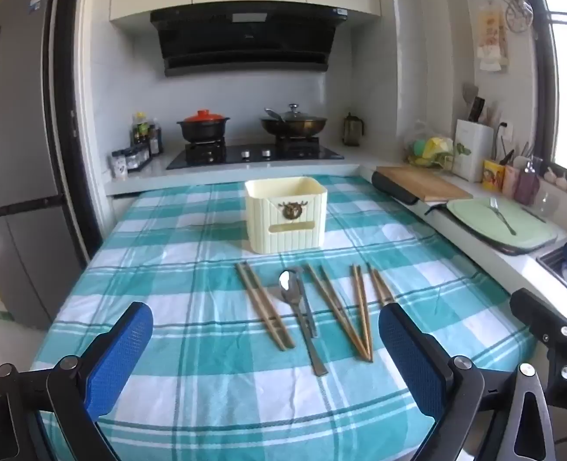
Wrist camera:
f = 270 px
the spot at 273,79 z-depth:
1336mm
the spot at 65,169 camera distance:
731mm
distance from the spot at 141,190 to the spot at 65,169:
327mm
